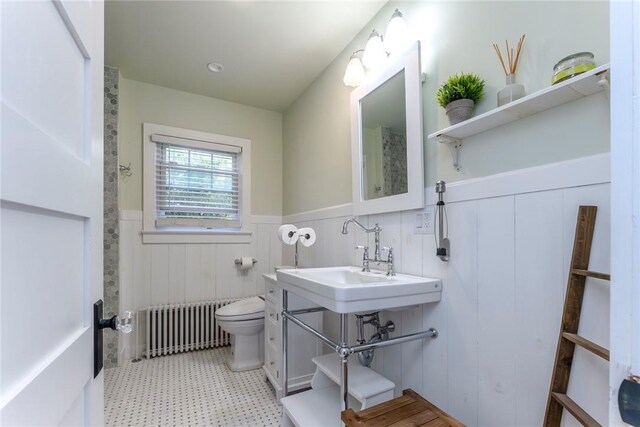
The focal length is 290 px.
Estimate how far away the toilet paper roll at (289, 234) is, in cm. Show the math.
Endpoints: (278, 234), (299, 234)
True size ≈ 16.1 cm
Size in pixels = 299 - 278 = 21 px
Distance from the camera = focal length · true size / size in pixels = 290 · 16.1 / 21 = 222.3 cm
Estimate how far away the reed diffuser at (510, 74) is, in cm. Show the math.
Endpoints: (507, 40), (510, 102)
True size ≈ 23.6 cm
Size in pixels = √((510 - 507)² + (102 - 40)²) = 62 px
Distance from the camera = focal length · true size / size in pixels = 290 · 23.6 / 62 = 110.4 cm
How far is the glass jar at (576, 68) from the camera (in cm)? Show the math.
Endpoints: (550, 80), (595, 62)
True size ≈ 14.7 cm
Size in pixels = √((595 - 550)² + (80 - 62)²) = 48 px
Distance from the camera = focal length · true size / size in pixels = 290 · 14.7 / 48 = 88.8 cm
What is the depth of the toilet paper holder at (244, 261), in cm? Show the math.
Endpoints: (234, 262), (257, 262)
True size ≈ 23.6 cm
Size in pixels = 257 - 234 = 23 px
Distance from the camera = focal length · true size / size in pixels = 290 · 23.6 / 23 = 297.6 cm
